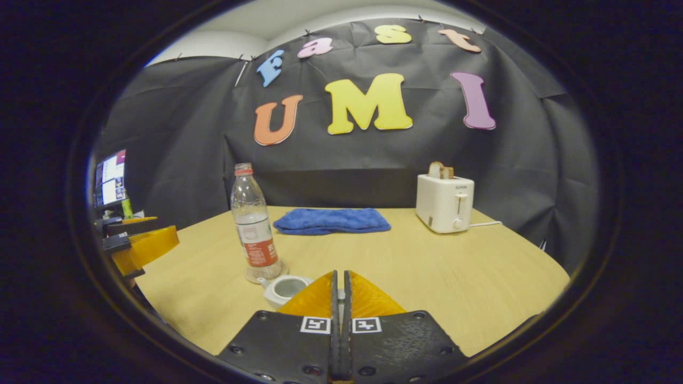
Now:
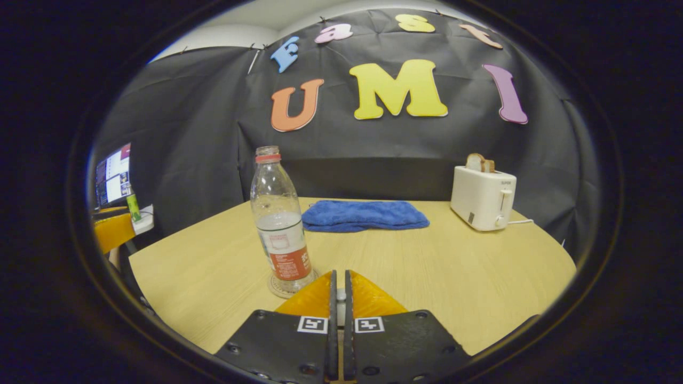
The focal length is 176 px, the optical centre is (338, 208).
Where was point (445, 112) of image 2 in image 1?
[409, 124]
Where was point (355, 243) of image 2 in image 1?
[320, 243]
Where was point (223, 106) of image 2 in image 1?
[211, 119]
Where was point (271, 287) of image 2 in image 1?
[247, 276]
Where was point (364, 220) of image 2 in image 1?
[330, 224]
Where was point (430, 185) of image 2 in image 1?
[397, 194]
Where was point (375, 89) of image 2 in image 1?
[347, 105]
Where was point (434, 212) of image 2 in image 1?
[397, 217]
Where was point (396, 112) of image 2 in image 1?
[364, 126]
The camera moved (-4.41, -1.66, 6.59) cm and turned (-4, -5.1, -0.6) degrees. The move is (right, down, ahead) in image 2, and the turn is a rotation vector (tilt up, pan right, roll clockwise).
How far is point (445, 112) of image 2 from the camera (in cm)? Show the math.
Match in image 1: (409, 124)
Lens distortion: too large to triangulate
Depth ~ 45.1 cm
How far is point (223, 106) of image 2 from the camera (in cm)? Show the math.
Match in image 1: (211, 119)
Lens distortion: too large to triangulate
Depth ~ 60.3 cm
